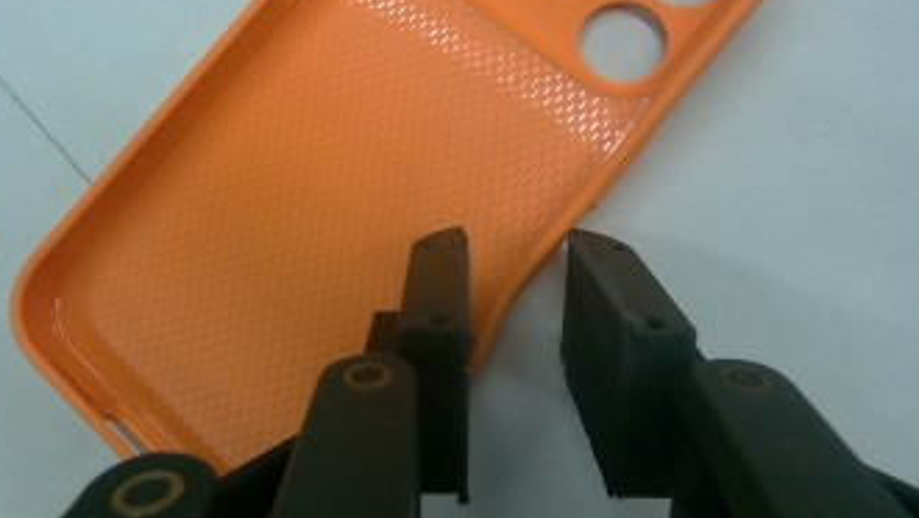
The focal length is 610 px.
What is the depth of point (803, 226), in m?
0.11
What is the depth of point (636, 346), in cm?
7.0
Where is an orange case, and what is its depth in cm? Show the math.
Position in the image: (391, 112)
Opposite edges: (249, 9), (542, 262)
Apparent span = sqrt((542 - 249)^2 + (262 - 9)^2) = 387 px
True span ≈ 7.6 cm
Distance = focal length * true span / apparent span = 610 * 7.6 / 387 = 12.0 cm
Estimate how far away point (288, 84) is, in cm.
12.4
